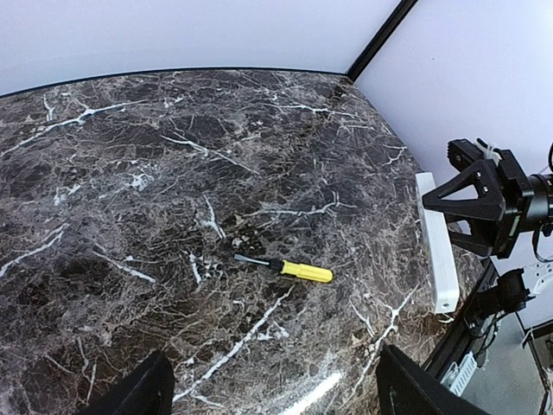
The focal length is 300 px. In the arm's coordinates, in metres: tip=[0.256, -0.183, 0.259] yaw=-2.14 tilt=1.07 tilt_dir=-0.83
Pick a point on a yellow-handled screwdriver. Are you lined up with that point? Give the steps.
Yellow-handled screwdriver: pixel (304, 271)
Where the gripper would land if lowered vertically: (178, 375)
Error right in the image ≈ 0.155 m
Error up in the image ≈ 0.147 m
Image right, in the arm's axes = (cos(yaw), sin(yaw)) = (cos(-2.14), sin(-2.14)) = (-0.539, -0.842)
Image up, in the arm's axes = (-sin(yaw), cos(yaw)) = (0.842, -0.539)
Move = error right × image right + error up × image up = 0.155 × (-0.539, -0.842) + 0.147 × (0.842, -0.539) = (0.040, -0.210) m
Goal = tip + move = (0.256, -0.183) + (0.040, -0.210) = (0.296, -0.393) m
Distance to move = √(0.040² + (-0.210)²) = 0.214 m
Lined up (within 0.02 m)? 0.214 ≥ 0.02, so no
